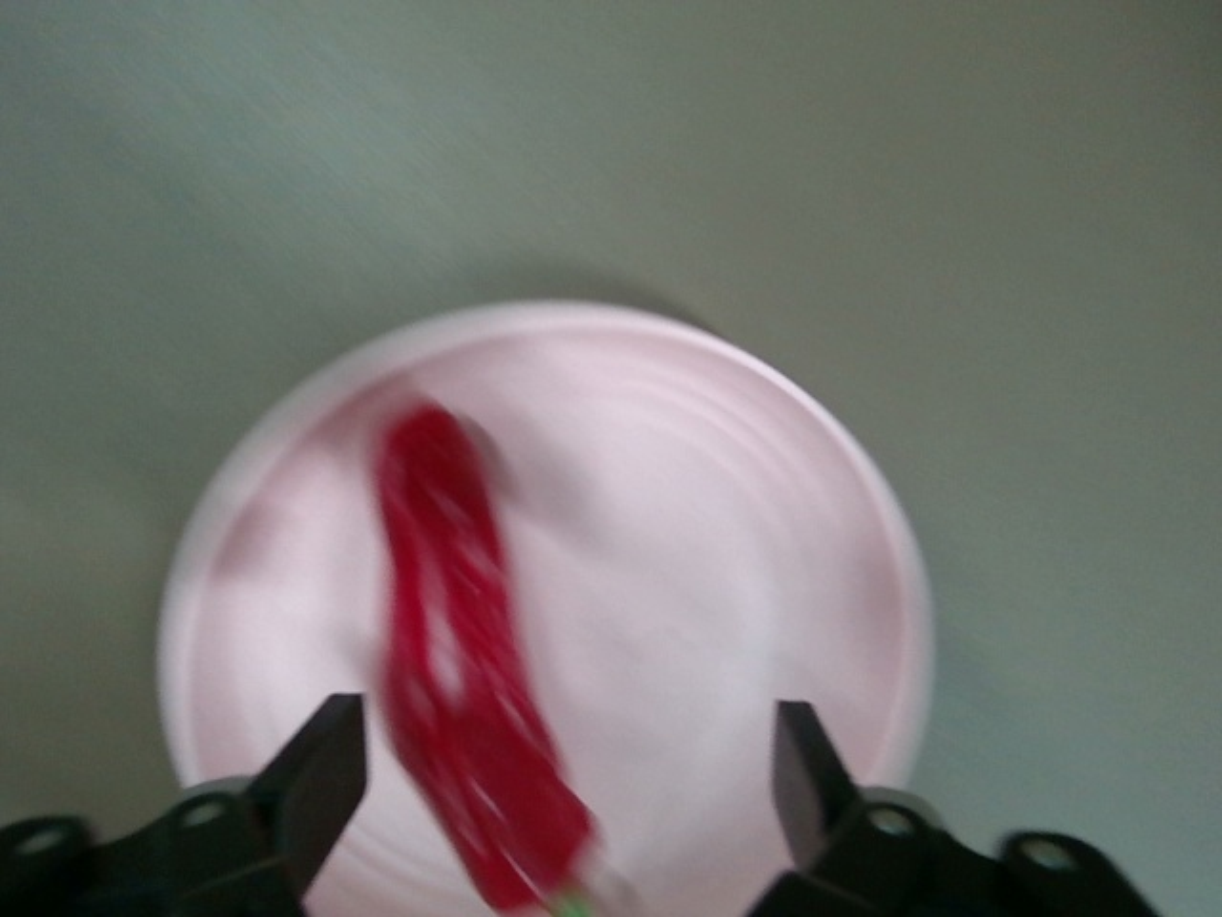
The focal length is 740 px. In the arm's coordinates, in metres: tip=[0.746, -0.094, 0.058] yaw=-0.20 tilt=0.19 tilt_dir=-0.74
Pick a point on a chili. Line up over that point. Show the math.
Chili: pixel (468, 671)
Spot straight below the gripper: (553, 657)
Gap right in the image: about -0.023 m
Gap up in the image: about 0.007 m
Image right, in the arm's axes = (cos(yaw), sin(yaw)) = (cos(-0.20), sin(-0.20)) = (0.980, -0.199)
Image up, in the arm's axes = (-sin(yaw), cos(yaw)) = (0.199, 0.980)
Move = gap right * image right + gap up * image up = -0.023 * (0.980, -0.199) + 0.007 * (0.199, 0.980) = (-0.021, 0.011) m
Goal = tip + move = (0.746, -0.094) + (-0.021, 0.011) = (0.725, -0.083) m
Distance to move = sqrt((-0.021)^2 + 0.011^2) = 0.024 m
Lined up already (within 0.02 m)? 0.024 >= 0.02, so no
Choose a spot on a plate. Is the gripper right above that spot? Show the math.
Plate: pixel (724, 572)
Spot straight below the gripper: (553, 657)
Gap right in the image: about 0.049 m
Gap up in the image: about 0.022 m
Image right, in the arm's axes = (cos(yaw), sin(yaw)) = (cos(-0.20), sin(-0.20)) = (0.980, -0.199)
Image up, in the arm's axes = (-sin(yaw), cos(yaw)) = (0.199, 0.980)
Move = gap right * image right + gap up * image up = 0.049 * (0.980, -0.199) + 0.022 * (0.199, 0.980) = (0.052, 0.012) m
Goal = tip + move = (0.746, -0.094) + (0.052, 0.012) = (0.798, -0.082) m
Distance to move = sqrt(0.052^2 + 0.012^2) = 0.053 m
Lined up (within 0.02 m)? 0.053 >= 0.02, so no
